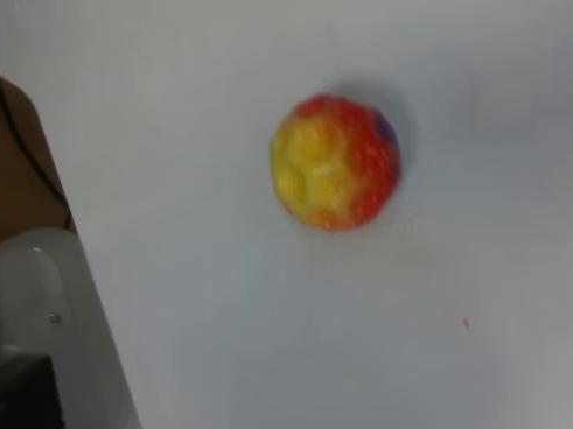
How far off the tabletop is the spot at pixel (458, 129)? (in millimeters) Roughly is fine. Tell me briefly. Measured up from the tabletop, the spot at pixel (458, 129) is at 0 millimetres.
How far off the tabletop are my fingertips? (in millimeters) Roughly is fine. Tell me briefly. The tool tip's height over the tabletop is 243 millimetres.
